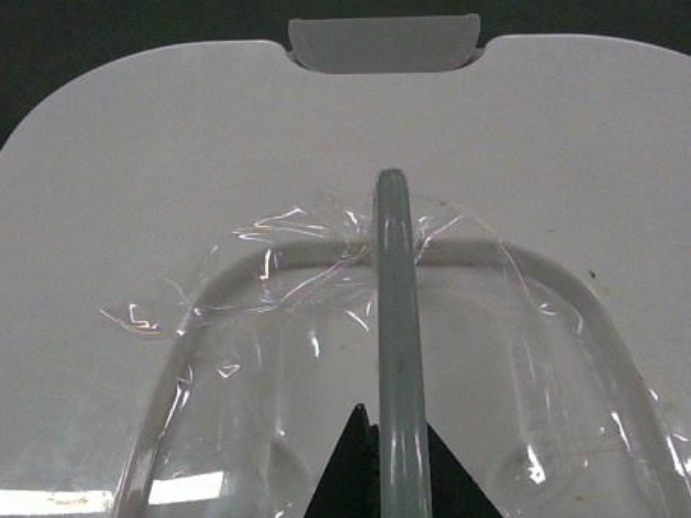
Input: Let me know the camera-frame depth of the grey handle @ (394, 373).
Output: About 81 millimetres from the camera.
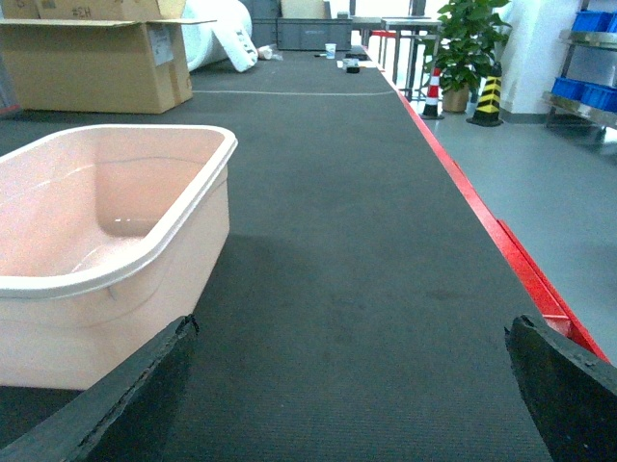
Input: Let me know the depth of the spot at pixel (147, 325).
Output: About 304 millimetres from the camera.
